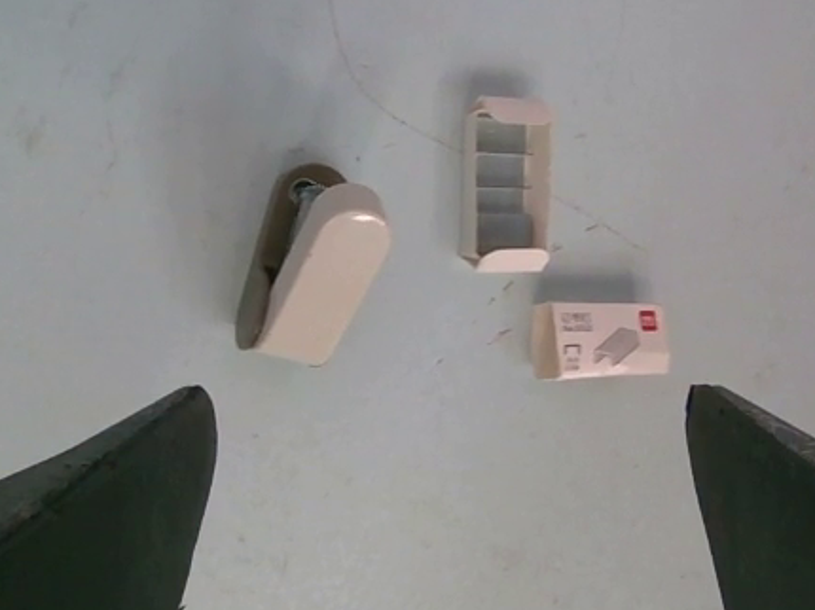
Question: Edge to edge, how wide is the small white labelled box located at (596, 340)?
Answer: Around 2.9 centimetres across.

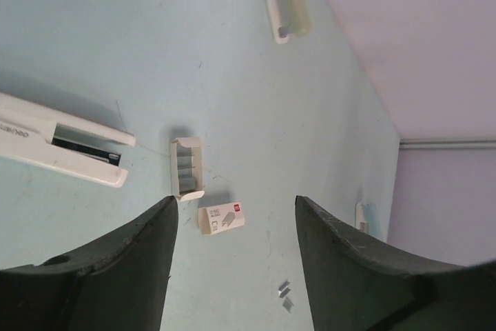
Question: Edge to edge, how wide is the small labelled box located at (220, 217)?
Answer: Around 2.8 centimetres across.

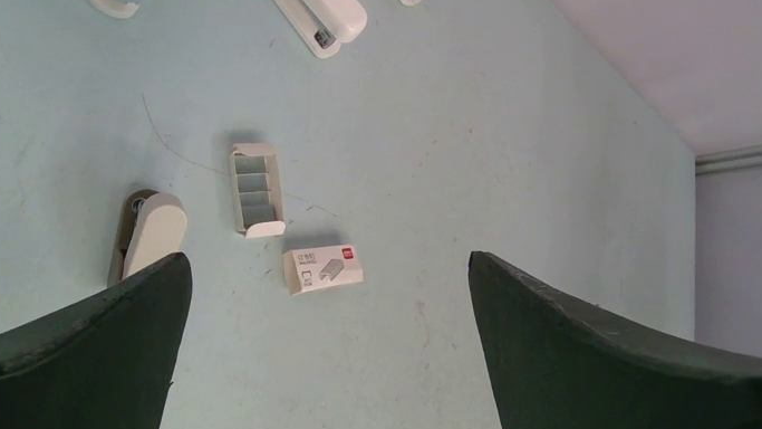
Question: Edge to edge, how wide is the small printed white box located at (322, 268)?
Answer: Around 2.9 centimetres across.

